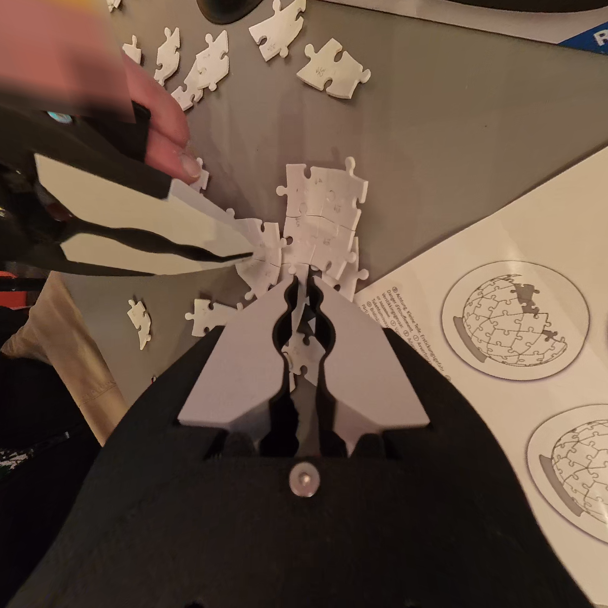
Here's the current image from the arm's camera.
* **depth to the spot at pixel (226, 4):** 17.1 cm
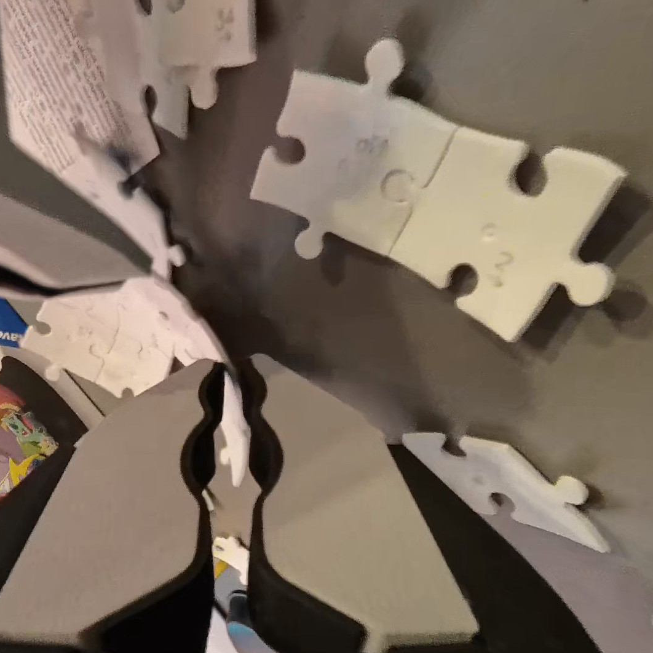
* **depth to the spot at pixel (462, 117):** 8.9 cm
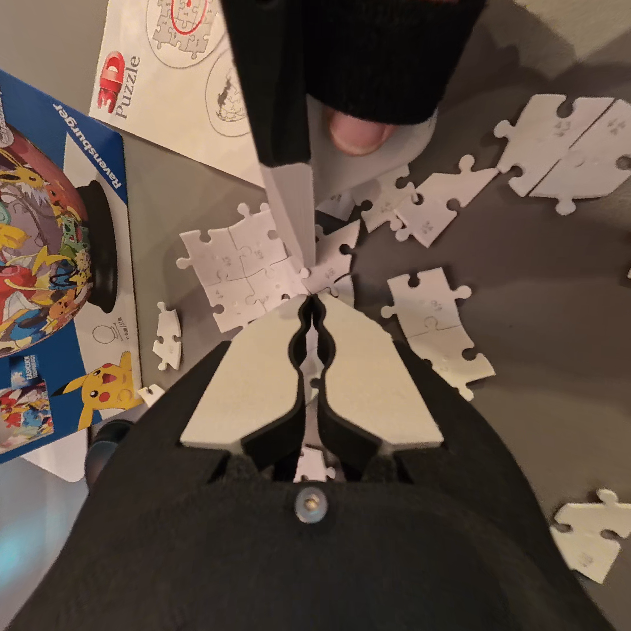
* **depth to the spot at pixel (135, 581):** 4.0 cm
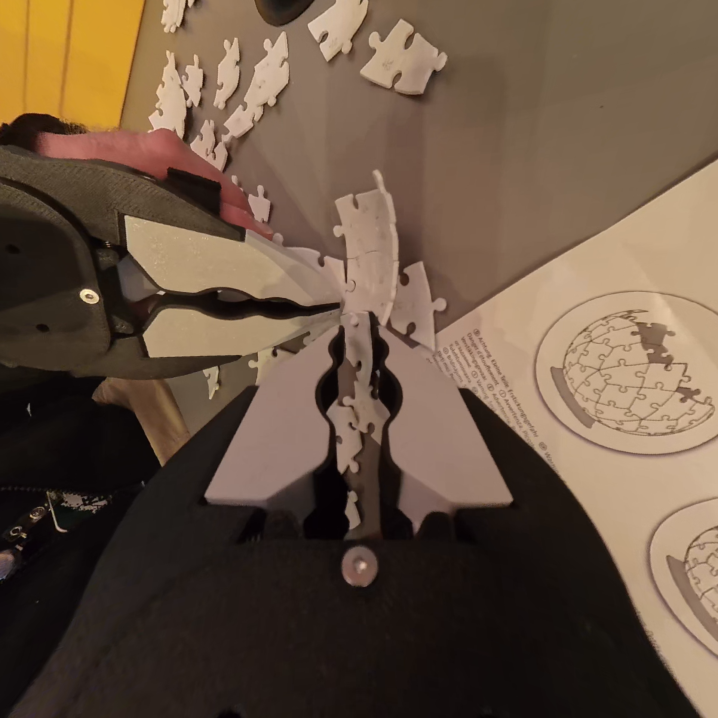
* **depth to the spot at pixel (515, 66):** 11.1 cm
